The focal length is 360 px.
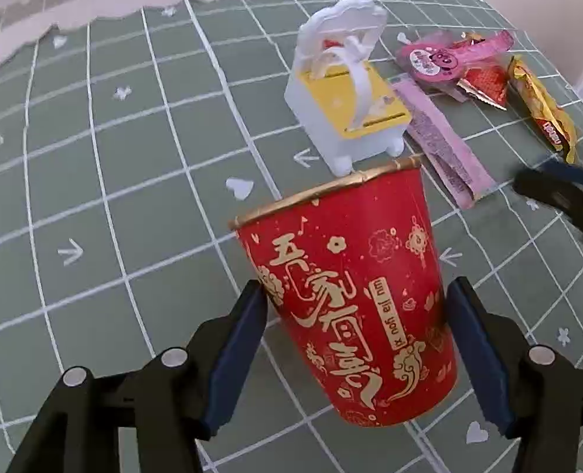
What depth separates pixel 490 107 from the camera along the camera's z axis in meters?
0.269

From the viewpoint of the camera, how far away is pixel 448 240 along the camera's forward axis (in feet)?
0.664

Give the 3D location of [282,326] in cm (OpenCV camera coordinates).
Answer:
(-0.5, 4.3, 16.8)

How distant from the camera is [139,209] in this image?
0.177m

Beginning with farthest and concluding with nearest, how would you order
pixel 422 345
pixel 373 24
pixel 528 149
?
pixel 528 149 → pixel 373 24 → pixel 422 345

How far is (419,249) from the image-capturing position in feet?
0.325

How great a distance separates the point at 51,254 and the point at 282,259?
5.41 inches

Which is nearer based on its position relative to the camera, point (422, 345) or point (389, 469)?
point (422, 345)

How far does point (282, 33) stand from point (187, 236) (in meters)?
0.186

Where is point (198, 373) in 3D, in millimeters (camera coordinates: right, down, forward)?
(-22, 32, 77)

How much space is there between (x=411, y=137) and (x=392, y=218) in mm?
165

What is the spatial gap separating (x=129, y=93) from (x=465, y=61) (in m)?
0.254

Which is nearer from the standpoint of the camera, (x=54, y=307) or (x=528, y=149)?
(x=54, y=307)

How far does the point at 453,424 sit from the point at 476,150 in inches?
7.71

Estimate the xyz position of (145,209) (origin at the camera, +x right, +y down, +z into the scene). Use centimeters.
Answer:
(-7.7, -1.2, 17.8)

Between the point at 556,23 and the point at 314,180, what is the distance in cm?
89.1

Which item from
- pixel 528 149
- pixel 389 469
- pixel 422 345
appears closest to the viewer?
pixel 422 345

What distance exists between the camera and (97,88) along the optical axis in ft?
0.665

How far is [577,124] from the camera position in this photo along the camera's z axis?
0.981ft

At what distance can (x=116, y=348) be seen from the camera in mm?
149

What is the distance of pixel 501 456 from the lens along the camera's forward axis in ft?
0.493

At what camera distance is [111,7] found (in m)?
0.236
